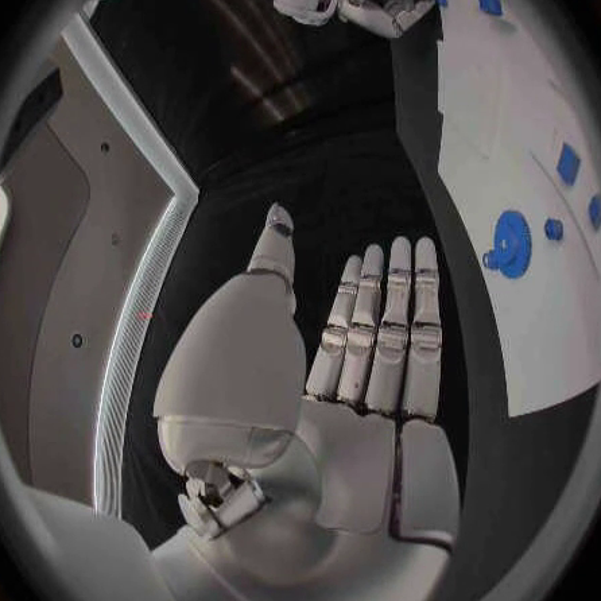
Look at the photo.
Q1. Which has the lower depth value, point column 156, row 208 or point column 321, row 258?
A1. Point column 321, row 258

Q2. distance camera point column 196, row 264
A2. Roughly 117 cm

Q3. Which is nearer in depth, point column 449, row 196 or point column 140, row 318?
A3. Point column 449, row 196

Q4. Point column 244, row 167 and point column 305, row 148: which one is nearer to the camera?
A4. Point column 305, row 148

